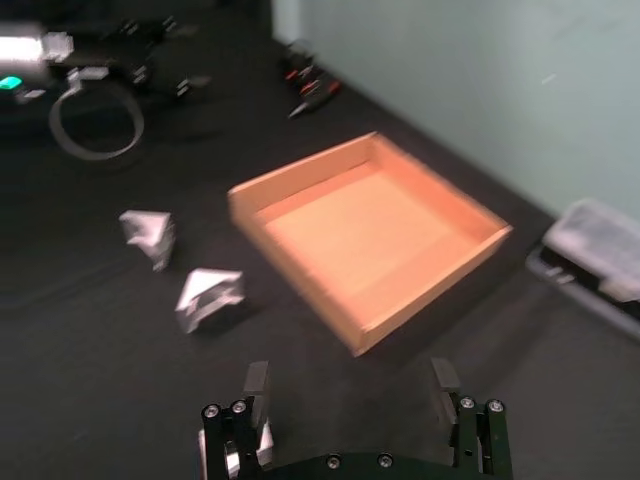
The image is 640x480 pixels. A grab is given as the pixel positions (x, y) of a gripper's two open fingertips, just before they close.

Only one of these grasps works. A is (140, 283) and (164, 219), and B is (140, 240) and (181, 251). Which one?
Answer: A

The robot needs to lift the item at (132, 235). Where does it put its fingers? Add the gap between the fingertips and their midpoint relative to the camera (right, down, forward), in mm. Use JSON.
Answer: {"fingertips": [[142, 258], [179, 234]], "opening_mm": 42, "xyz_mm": [-151, 5, 374]}

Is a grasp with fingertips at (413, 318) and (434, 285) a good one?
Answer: No

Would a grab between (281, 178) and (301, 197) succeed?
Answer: Yes

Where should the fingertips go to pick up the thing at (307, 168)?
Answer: [[434, 274], [459, 294]]

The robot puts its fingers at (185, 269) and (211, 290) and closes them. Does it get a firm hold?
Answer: No

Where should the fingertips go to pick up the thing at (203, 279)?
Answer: [[184, 279], [222, 324]]

